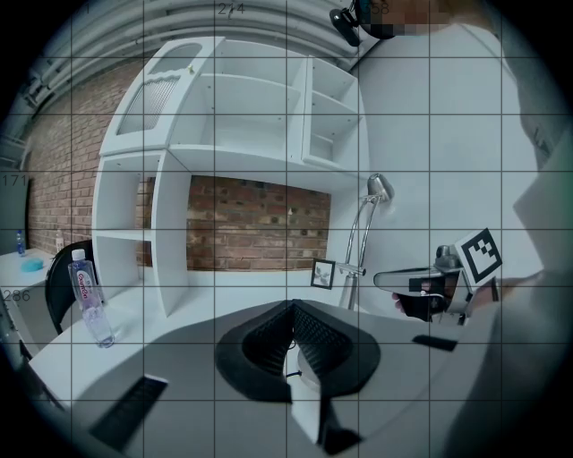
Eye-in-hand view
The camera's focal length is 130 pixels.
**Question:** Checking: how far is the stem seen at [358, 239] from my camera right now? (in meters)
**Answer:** The depth is 0.521 metres.

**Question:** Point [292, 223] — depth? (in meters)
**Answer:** 0.718 metres, roughly.

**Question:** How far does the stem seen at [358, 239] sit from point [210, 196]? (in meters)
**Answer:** That's roughly 0.688 metres.

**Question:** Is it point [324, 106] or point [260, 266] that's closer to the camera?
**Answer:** I'd say point [324, 106].

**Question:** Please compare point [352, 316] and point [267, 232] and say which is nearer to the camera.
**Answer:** Point [352, 316] is in front.

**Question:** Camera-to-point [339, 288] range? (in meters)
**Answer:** 0.616 metres from the camera.

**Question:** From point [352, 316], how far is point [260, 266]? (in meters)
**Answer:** I get 0.643 metres.

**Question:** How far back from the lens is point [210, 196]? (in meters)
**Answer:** Its depth is about 0.579 metres.

